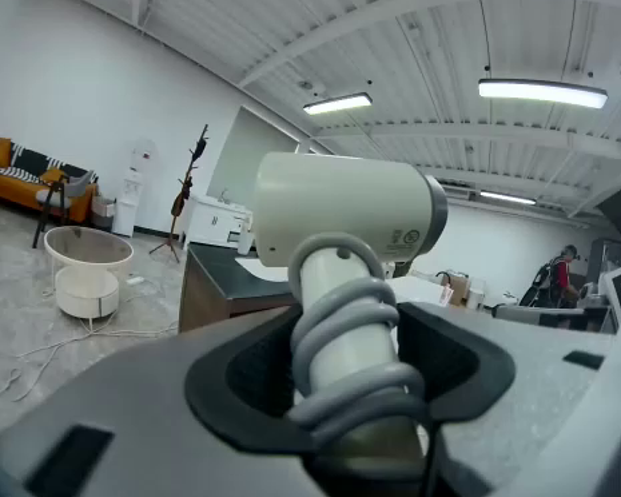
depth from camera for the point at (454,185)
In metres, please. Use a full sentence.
Along the camera's viewing axis, the point at (454,185) is 3.85 m out.
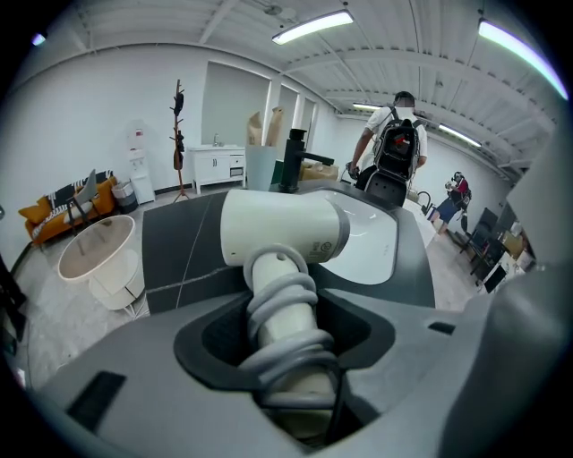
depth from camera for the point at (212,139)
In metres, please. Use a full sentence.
Along the camera's viewing axis, the point at (212,139) is 2.13 m out.
